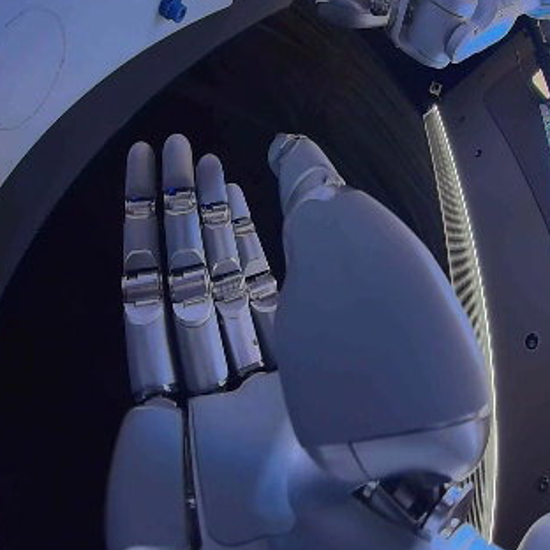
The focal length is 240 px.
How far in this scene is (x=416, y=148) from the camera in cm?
162.6

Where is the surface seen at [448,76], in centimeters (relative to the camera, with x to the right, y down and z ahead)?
(191.4, -173.5, 177.6)

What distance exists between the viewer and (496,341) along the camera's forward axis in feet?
3.128

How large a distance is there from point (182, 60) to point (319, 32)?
153.0cm

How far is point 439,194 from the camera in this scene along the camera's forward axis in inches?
64.58

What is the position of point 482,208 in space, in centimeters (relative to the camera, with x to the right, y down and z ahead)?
(148.1, -33.3, 125.6)

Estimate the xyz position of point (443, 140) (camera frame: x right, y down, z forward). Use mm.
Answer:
(1659, -1036, 1793)

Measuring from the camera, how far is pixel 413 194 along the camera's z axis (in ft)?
4.257

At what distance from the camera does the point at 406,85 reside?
1.977m

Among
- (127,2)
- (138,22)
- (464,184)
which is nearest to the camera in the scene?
(127,2)

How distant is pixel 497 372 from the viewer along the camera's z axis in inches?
35.18

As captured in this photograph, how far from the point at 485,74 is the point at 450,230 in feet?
5.201

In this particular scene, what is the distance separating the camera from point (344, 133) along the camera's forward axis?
1.016 meters

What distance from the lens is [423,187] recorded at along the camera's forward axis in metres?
1.465

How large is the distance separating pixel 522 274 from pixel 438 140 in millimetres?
1487

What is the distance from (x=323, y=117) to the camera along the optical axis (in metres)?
0.951

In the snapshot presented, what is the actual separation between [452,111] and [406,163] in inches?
49.78

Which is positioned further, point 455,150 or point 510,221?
point 455,150

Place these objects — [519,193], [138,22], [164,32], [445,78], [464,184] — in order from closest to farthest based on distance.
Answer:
[138,22] → [164,32] → [519,193] → [464,184] → [445,78]

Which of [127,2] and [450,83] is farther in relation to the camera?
[450,83]

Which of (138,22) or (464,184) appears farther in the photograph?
(464,184)

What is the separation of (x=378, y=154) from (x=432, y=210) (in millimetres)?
662

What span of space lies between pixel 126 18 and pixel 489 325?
1.674 meters
